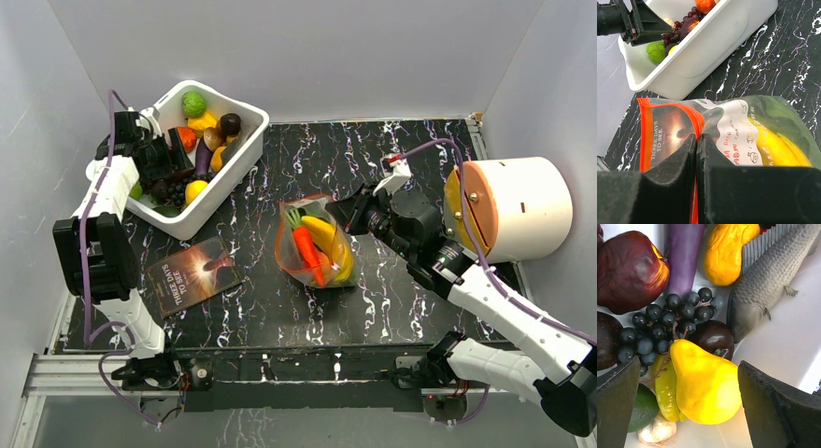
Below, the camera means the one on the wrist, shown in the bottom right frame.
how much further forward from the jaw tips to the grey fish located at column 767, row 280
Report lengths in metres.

Around 0.119 m to go.

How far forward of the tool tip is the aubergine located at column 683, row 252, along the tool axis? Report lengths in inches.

Approximately 5.6 in.

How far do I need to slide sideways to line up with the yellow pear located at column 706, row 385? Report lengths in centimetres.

Best guess: 1.6 cm right.

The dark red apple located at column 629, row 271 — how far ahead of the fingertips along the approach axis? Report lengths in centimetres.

8.5 cm along the approach axis.

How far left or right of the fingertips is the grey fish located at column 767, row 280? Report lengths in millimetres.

That's 90 mm right.

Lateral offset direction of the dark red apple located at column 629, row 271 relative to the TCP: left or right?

Left!

